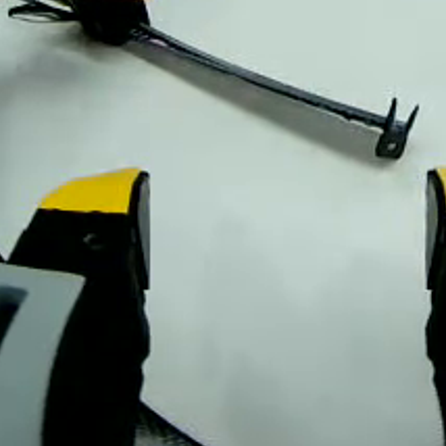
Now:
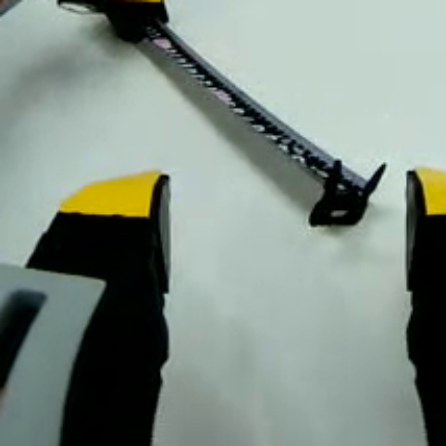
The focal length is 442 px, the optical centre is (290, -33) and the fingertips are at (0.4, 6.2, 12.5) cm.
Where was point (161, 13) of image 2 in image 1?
[143, 15]
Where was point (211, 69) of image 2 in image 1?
[221, 61]
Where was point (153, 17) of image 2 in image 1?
[137, 19]
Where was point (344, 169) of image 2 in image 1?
[395, 114]
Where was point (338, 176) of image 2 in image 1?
[389, 121]
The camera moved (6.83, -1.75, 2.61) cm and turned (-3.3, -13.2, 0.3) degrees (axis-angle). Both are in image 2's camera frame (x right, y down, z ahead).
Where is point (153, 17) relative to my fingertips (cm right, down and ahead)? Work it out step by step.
Same point in image 1: (137, 19)
Lens distortion: small
Corrected for the turn = (137, 19) rotated by (3.3, 13.2, -0.3) degrees = (245, -8)
Parallax in x = 245 − 153 = 92 px
Pixels from centre = 245 − 290 = -45 px
Depth = (focal length × move right − pixels from centre × move ahead) / parallax = (442 × 6.83 − (-45) × 2.61) / 92 = (3018.86 − (-117.45)) / 92 = 3136.31 / 92 = 34.1 cm
Right of the camera ≈ -11.0 cm
Down from the camera ≈ 4.0 cm
From the fingertips = (right, down, depth) − fingertips = (-11.0, 4.0, 34.1) − (0.4, 6.2, 12.5) = (-11.4, -2.2, 21.6) cm
Is that point where the fingertips would close? no
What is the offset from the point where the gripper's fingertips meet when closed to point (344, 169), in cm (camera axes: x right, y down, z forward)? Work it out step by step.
Same point in image 1: (395, 114)
Lens distortion: large, but it mostly cancels out here
Corrected for the turn = (395, 114) rotated by (3.3, 13.2, -0.3) degrees = (509, 97)
Parallax in x = 509 − 344 = 165 px
Pixels from centre = 509 − 290 = 219 px
Depth = (focal length × move right − pixels from centre × move ahead) / parallax = (442 × 6.83 − 219 × 2.61) / 165 = (3018.86 − 571.59) / 165 = 2447.27 / 165 = 14.8 cm
Right of the camera ≈ 2.0 cm
Down from the camera ≈ 7.3 cm
From the fingertips = (right, down, depth) − fingertips = (2.0, 7.3, 14.8) − (0.4, 6.2, 12.5) = (1.6, 1.1, 2.3) cm
Is that point where the fingertips would close? no
